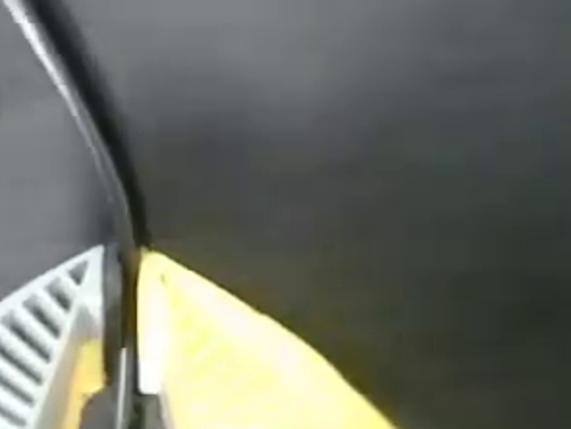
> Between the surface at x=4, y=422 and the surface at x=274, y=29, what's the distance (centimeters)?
About 6.8 centimeters
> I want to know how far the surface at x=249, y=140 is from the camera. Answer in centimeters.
About 13.7 centimeters
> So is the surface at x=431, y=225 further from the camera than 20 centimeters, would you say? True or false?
False
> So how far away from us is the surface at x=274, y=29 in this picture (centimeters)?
About 13.0 centimeters
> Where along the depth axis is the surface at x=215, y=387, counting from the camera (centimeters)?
About 10.4 centimeters
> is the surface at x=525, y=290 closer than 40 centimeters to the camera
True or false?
True
